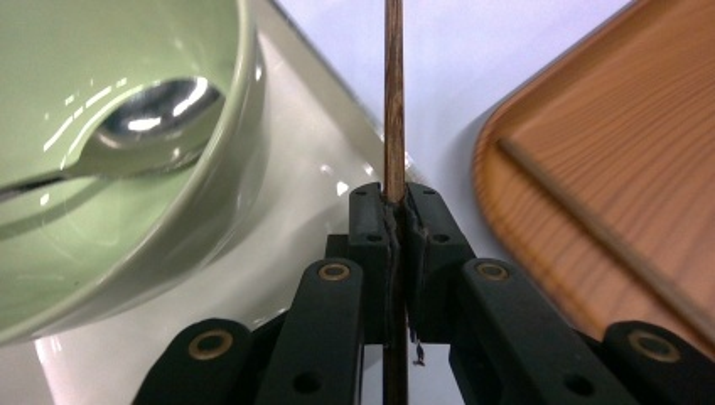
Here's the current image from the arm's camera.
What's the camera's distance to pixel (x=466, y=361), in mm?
Around 72 millimeters.
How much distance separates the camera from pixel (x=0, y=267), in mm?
107 millimeters from the camera.
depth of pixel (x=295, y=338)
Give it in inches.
It's about 2.1 inches away.
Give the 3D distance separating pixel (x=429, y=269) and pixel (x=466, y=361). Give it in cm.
About 1.9 centimeters.
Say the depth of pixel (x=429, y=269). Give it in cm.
Roughly 7.6 centimeters.
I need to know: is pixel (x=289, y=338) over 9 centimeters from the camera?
nope
